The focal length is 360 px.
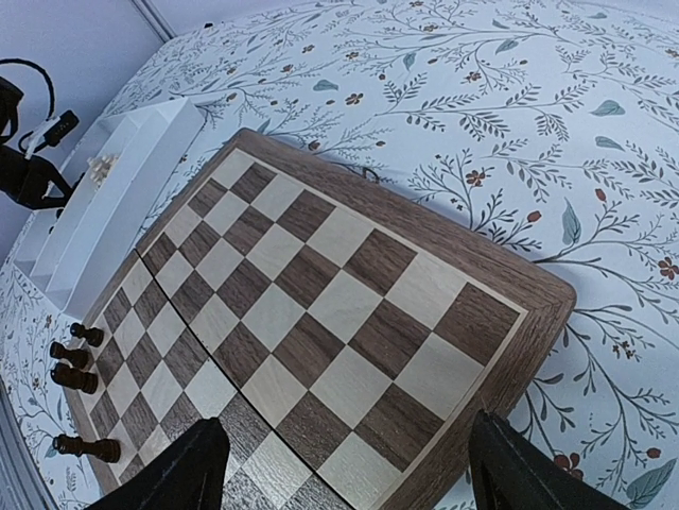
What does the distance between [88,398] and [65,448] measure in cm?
7.3

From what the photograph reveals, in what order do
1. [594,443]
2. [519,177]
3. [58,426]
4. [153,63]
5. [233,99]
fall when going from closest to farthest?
[594,443]
[519,177]
[58,426]
[233,99]
[153,63]

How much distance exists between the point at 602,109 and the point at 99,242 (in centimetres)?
44.5

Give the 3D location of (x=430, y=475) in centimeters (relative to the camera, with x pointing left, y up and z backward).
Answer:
(-3.8, -9.5, -13.2)

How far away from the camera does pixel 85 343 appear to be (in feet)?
0.81

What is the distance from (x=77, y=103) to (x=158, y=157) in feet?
1.68

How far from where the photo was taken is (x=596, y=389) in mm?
141

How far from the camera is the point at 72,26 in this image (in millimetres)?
514

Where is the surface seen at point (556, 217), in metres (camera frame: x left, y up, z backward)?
(-0.129, 0.021, -0.191)

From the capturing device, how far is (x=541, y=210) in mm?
196

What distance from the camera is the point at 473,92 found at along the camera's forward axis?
0.855 feet

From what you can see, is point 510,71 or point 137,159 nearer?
point 510,71

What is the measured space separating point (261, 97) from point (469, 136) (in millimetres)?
233

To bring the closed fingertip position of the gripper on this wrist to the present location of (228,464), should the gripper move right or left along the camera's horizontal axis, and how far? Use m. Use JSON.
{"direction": "left", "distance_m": 0.061}

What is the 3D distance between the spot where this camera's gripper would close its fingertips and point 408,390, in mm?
68

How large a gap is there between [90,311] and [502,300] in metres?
0.32

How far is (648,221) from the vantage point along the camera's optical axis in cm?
16.5

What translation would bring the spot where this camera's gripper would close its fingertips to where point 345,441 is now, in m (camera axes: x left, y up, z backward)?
(0.000, -0.034, -0.058)

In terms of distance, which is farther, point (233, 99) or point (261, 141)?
point (233, 99)

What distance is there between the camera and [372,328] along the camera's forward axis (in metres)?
0.17

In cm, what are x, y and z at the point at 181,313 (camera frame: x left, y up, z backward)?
(10.5, -4.0, -22.2)

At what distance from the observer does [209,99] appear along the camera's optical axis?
411 millimetres

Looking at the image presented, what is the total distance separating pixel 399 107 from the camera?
0.917ft

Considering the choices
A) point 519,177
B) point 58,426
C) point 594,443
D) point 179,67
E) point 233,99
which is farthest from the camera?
point 179,67

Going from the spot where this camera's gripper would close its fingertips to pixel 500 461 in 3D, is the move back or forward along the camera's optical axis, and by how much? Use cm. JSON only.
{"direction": "back", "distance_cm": 2.1}

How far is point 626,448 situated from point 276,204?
25.2 cm
